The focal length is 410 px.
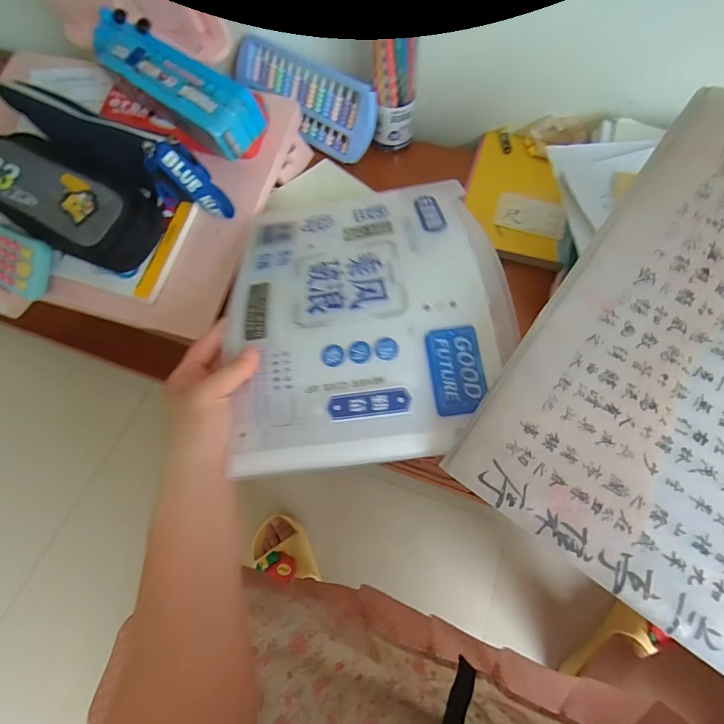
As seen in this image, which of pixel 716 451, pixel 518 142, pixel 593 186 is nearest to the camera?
pixel 716 451

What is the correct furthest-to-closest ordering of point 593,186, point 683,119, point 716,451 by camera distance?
1. point 593,186
2. point 683,119
3. point 716,451

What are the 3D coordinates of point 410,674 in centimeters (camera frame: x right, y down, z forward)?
(5.8, 37.6, 49.9)

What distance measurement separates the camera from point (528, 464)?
28.5 cm

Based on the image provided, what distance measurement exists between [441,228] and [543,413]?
202 mm

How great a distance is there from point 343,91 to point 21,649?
109.0 centimetres

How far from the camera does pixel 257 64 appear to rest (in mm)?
602

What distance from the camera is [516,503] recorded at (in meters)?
0.283

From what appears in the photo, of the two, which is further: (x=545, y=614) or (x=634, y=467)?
(x=545, y=614)

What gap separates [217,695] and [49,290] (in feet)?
1.523

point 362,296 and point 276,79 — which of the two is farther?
point 276,79

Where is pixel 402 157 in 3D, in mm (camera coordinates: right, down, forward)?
(61, -305, 618)

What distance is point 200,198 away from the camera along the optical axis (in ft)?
1.501

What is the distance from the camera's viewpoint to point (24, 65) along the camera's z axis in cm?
60.2

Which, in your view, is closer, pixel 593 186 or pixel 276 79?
pixel 593 186

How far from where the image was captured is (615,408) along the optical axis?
0.282 meters

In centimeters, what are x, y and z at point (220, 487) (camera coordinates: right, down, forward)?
(-10.1, 9.0, 29.8)

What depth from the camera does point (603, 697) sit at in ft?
1.502

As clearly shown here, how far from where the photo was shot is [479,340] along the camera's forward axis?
338mm

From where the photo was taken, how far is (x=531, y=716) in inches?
18.37

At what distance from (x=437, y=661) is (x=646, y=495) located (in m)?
0.395

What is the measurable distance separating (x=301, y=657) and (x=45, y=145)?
0.596 metres

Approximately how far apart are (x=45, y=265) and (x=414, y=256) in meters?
0.423
